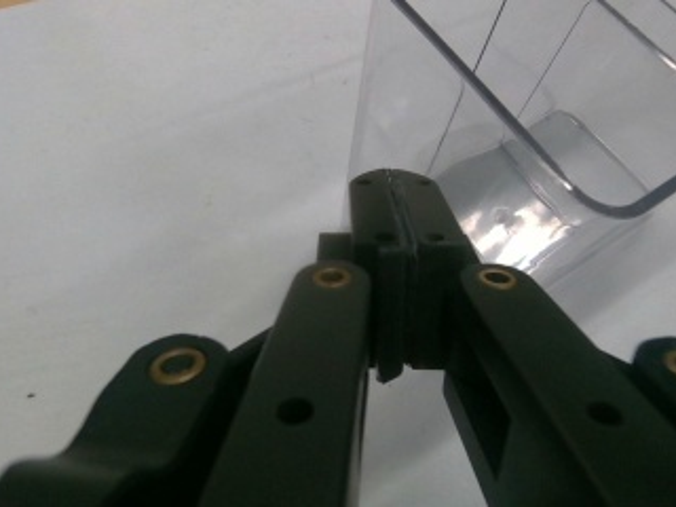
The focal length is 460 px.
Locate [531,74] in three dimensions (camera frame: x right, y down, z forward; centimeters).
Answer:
(9.3, -8.6, 21.6)

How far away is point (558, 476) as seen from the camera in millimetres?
52

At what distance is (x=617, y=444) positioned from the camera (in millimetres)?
49

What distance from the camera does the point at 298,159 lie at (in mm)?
183

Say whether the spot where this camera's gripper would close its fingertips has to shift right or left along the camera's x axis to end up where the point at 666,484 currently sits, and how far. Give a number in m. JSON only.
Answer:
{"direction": "right", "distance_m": 0.024}

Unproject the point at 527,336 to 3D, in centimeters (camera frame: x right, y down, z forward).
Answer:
(2.8, 1.2, 6.7)

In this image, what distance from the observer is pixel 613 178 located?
0.631 feet

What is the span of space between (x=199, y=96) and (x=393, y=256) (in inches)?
5.61

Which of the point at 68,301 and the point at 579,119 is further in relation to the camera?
the point at 579,119

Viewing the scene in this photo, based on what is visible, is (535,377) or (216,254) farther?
(216,254)

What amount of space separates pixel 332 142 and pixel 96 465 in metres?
0.16

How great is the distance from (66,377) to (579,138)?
8.63 inches

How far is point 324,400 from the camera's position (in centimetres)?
5.7

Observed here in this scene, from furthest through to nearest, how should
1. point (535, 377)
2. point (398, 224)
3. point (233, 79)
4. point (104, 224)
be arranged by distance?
point (233, 79)
point (104, 224)
point (398, 224)
point (535, 377)

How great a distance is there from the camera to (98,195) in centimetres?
17.0

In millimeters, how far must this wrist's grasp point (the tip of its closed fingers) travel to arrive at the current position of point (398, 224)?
12

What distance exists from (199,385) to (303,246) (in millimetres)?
108

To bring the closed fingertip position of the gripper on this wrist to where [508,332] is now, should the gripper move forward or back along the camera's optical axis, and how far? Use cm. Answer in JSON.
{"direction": "back", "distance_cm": 4.0}

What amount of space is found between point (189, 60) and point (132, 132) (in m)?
0.04

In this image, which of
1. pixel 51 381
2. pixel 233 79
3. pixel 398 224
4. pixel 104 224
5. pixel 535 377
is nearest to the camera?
pixel 535 377

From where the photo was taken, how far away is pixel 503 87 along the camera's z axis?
0.21m

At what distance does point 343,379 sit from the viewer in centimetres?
6.0

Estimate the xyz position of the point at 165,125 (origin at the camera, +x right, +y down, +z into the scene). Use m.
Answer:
(-0.069, -0.051, 0.186)

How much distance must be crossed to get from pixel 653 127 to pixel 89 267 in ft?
0.80

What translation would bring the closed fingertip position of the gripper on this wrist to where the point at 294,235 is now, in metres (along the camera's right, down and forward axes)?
(-0.025, -0.002, 0.061)

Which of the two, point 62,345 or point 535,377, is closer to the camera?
point 535,377

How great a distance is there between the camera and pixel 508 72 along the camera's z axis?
0.22m
